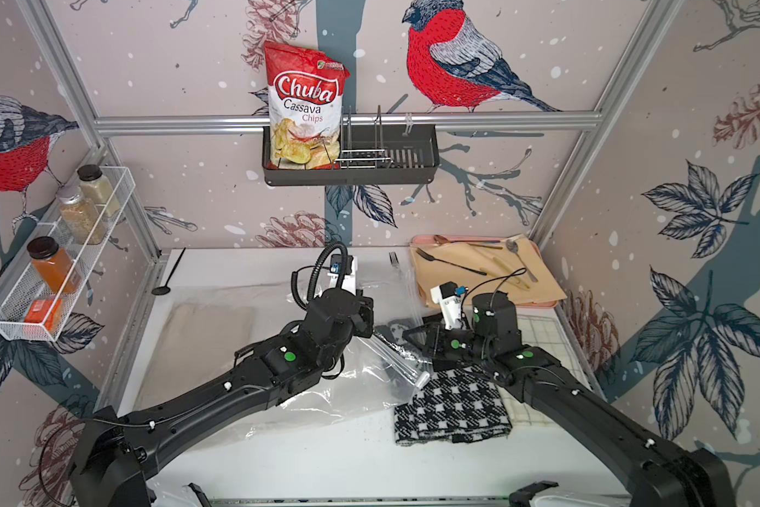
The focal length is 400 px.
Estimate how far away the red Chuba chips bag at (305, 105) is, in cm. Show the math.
Edges: (268, 105), (342, 105)
True size ≈ 15.7 cm
Apparent size = 342 - 268 = 74 px
Distance from the camera = focal length · true size / apparent size = 400 · 15.7 / 74 = 84.9 cm
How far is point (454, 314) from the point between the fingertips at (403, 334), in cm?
11.7
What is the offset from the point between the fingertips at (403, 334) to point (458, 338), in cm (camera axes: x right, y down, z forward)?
7.9, -0.7, -10.3
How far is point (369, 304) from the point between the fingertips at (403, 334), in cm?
20.6
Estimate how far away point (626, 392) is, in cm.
91.0
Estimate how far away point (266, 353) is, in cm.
54.7
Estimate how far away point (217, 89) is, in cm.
92.4
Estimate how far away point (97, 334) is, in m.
0.992
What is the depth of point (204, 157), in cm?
104.5
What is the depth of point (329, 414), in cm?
73.7
